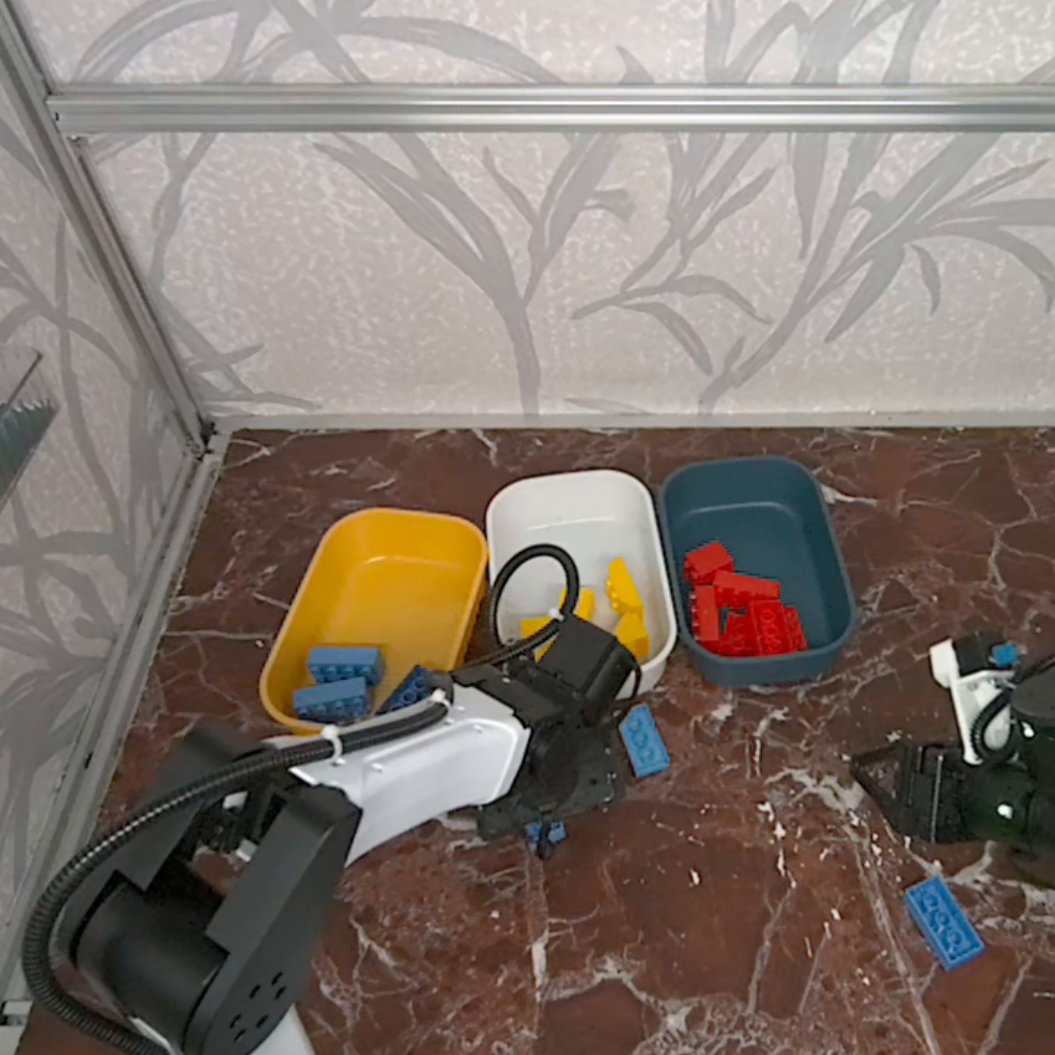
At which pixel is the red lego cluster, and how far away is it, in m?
(736, 614), 1.038 m
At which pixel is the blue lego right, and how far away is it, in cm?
(932, 901), 86.7 cm
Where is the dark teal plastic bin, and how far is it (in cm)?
(779, 515), 113.6 cm
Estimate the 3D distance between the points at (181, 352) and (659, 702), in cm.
65.5
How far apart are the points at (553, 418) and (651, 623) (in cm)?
33.0
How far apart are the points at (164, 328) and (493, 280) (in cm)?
35.5
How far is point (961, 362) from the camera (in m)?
1.225
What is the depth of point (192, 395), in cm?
121.8
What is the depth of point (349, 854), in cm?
49.5
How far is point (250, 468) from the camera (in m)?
1.203
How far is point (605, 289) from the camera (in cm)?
114.0
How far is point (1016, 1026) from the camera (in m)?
0.829
